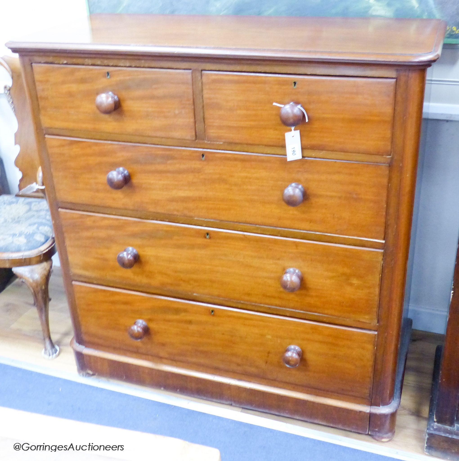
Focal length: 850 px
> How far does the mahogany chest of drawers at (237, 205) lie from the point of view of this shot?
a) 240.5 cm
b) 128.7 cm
a
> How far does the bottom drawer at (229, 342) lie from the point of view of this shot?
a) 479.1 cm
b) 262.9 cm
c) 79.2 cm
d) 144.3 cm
b
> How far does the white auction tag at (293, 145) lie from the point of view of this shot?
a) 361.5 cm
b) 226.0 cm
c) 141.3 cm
b
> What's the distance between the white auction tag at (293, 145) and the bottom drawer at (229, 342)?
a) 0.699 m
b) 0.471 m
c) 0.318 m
a
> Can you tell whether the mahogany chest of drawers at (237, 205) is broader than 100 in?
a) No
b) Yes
a
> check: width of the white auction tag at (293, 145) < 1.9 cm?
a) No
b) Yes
a
